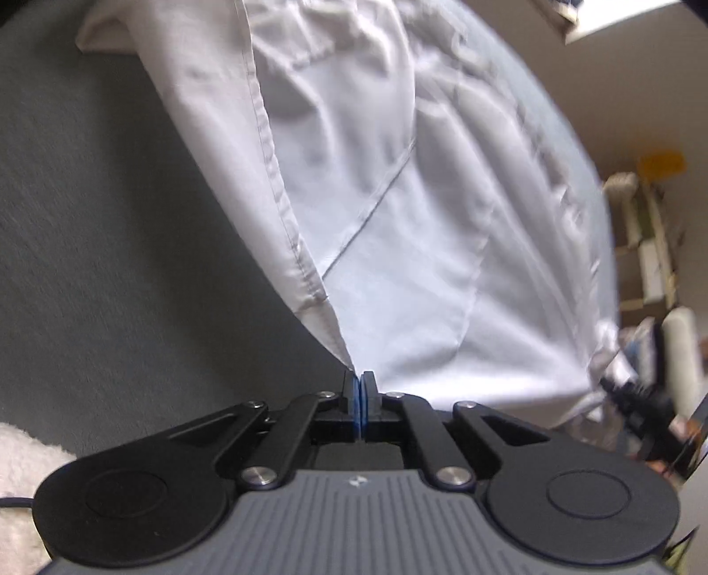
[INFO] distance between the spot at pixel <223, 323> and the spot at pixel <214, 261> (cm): 4
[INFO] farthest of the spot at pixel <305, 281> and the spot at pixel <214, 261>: spot at pixel <214, 261>
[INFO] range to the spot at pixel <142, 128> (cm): 15
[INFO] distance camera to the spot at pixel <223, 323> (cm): 18
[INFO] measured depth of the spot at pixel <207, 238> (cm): 17
